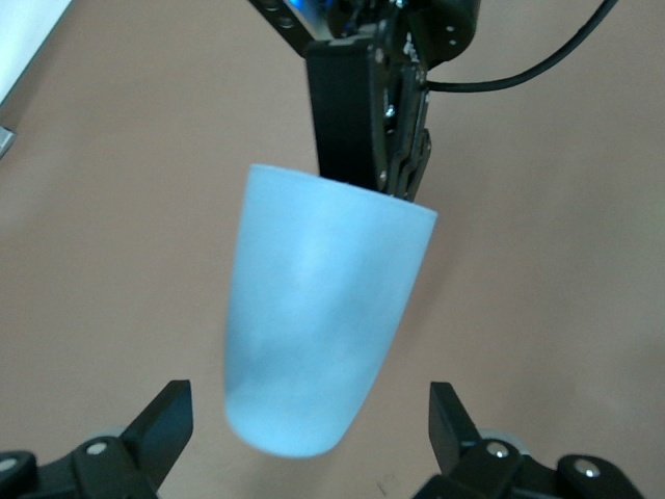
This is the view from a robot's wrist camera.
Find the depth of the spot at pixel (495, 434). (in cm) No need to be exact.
Around 51 cm.

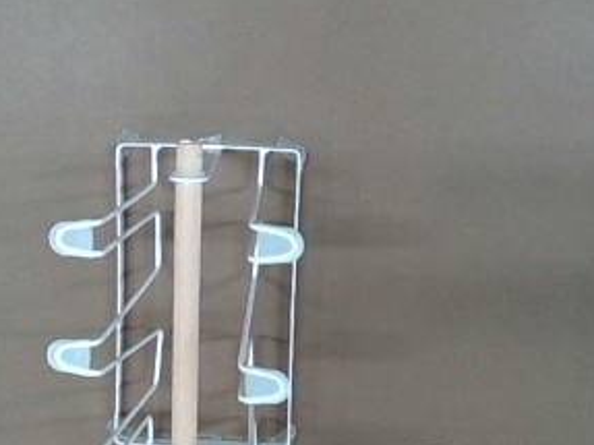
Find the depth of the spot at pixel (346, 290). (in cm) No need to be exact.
Around 60 cm.

